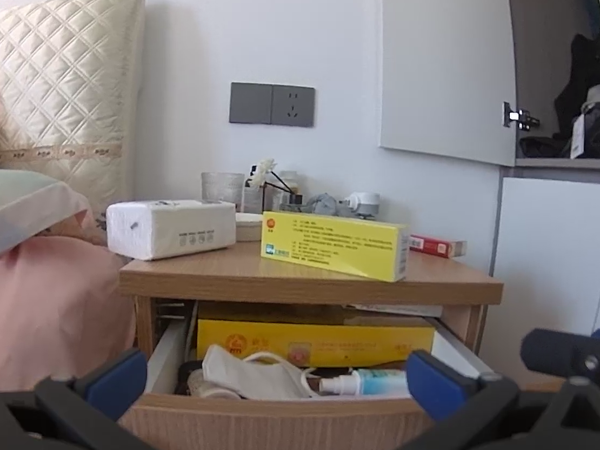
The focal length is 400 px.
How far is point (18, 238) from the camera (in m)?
0.40
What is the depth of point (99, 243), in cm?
65.9
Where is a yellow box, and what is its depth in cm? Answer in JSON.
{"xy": [316, 340], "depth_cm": 42.0}
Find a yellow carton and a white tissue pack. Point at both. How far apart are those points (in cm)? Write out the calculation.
Yellow carton: pixel (335, 245), depth ≈ 39.7 cm
White tissue pack: pixel (170, 229), depth ≈ 40.9 cm
Gap across the image ≈ 17.1 cm
Depth gap = 40.9 − 39.7 = 1.2 cm
Distance = √(gap across the image² + depth gap²) = √(17.1² + 1.2²) = 17.1 cm
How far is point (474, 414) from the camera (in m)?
0.07
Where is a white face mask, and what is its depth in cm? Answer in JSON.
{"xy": [251, 375], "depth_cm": 37.4}
